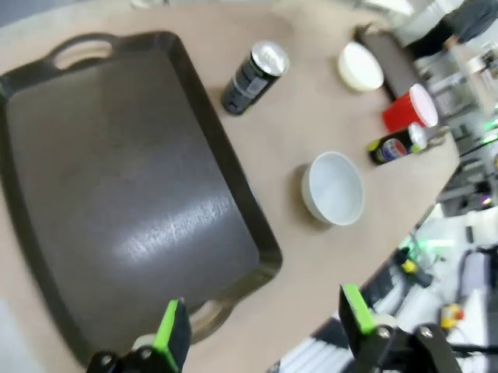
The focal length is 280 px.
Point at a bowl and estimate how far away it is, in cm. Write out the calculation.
Position in the image: (332, 190)
Edges: (329, 151), (335, 223)
Span in the image = sqrt((335 - 329)^2 + (223 - 151)^2) = 72 px
True span ≈ 11.6 cm
Depth = focal length * true span / span in the image = 280 * 11.6 / 72 = 45.1 cm
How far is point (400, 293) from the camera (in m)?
0.75
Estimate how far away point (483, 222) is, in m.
0.67
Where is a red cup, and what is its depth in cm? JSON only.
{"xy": [414, 108], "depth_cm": 50.7}
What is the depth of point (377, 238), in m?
0.52
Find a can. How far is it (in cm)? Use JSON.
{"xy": [267, 61], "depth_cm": 31.4}
